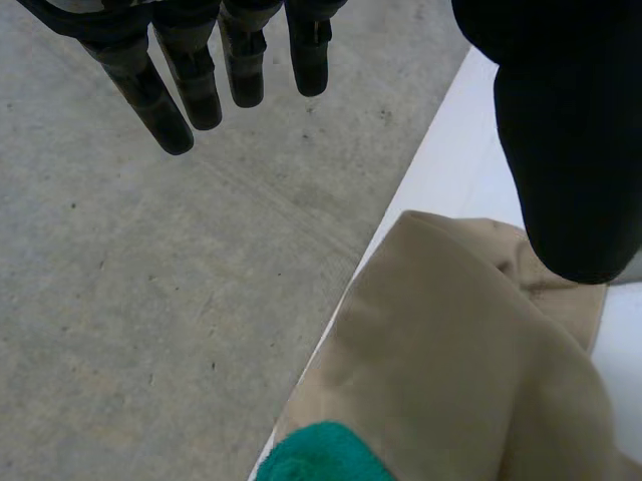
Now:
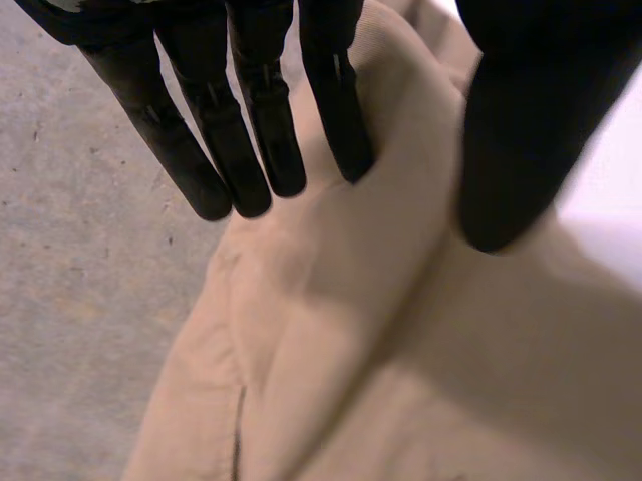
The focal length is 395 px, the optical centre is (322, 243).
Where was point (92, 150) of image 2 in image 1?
[150, 277]
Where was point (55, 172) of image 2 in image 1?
[114, 298]
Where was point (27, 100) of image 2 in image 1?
[99, 232]
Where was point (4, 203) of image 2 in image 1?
[64, 329]
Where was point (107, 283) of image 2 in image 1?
[147, 410]
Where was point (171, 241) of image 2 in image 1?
[213, 366]
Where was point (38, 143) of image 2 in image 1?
[103, 271]
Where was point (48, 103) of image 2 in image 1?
[116, 235]
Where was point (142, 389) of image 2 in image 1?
out of view
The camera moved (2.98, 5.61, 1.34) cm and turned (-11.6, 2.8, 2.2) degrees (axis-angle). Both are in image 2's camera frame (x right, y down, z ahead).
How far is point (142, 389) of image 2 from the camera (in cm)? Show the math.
In image 1: out of view, so can't triangulate
Depth by eye ≈ 44.1 cm
